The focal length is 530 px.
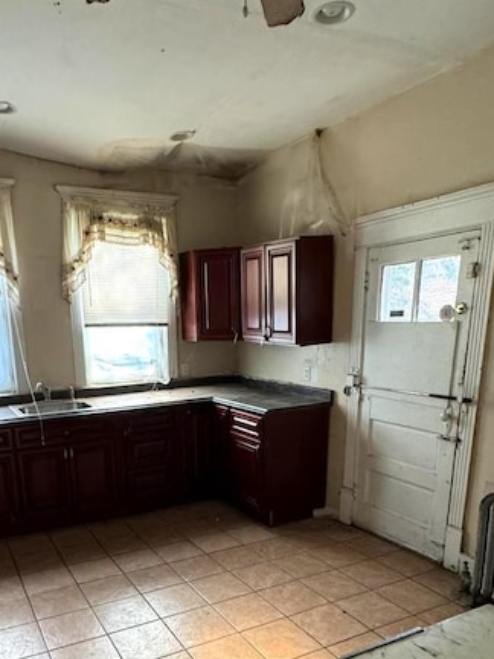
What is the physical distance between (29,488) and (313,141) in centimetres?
317

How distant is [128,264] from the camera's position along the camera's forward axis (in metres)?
4.57

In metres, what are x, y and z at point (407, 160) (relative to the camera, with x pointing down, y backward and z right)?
(-0.89, -3.51, 0.89)

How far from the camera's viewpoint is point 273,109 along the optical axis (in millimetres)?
3727

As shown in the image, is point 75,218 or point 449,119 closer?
point 449,119

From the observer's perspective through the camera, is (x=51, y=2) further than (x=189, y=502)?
No

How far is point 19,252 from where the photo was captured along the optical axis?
407cm

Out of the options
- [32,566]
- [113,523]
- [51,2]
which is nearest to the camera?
[51,2]

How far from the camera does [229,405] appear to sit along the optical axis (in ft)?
13.4

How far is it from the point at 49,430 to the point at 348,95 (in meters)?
2.83

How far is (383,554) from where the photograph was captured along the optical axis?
328 cm

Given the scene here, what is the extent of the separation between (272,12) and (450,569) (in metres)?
2.86

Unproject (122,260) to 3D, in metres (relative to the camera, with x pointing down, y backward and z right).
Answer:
(-0.52, -4.54, -1.06)

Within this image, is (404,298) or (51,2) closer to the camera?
(51,2)

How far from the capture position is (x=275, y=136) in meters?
4.24

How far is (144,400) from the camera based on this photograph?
4216 mm

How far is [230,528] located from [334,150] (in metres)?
2.69

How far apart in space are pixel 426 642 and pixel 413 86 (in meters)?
3.17

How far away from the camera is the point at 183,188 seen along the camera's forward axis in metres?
4.87

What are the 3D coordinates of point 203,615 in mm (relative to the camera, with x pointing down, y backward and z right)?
(1513, -2513, -223)

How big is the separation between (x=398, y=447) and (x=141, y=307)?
240cm

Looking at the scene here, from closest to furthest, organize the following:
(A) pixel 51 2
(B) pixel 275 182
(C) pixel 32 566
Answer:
(A) pixel 51 2 < (C) pixel 32 566 < (B) pixel 275 182

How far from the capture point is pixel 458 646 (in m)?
1.00
